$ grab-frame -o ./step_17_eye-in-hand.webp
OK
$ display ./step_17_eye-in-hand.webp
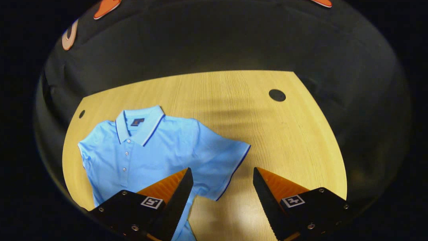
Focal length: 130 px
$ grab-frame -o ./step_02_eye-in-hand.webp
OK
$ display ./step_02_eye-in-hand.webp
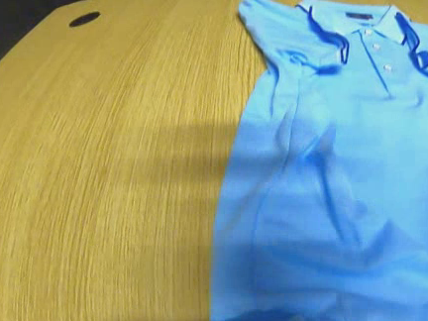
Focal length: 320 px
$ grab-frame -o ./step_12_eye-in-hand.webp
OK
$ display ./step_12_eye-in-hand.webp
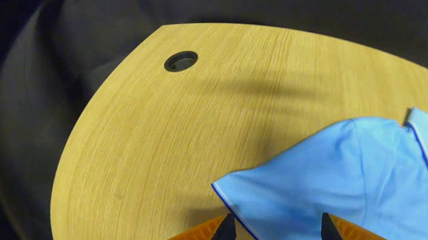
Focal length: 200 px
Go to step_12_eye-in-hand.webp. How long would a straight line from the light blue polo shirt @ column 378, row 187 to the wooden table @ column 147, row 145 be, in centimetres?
26.0 centimeters

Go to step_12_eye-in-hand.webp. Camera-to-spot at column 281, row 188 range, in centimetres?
15.8 centimeters

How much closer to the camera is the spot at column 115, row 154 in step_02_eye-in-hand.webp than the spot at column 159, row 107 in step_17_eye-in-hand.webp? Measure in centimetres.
4.7 centimeters

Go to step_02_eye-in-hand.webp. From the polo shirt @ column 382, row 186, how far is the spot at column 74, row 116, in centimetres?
30.9 centimeters

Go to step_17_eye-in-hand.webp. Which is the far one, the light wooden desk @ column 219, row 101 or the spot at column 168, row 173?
The light wooden desk @ column 219, row 101

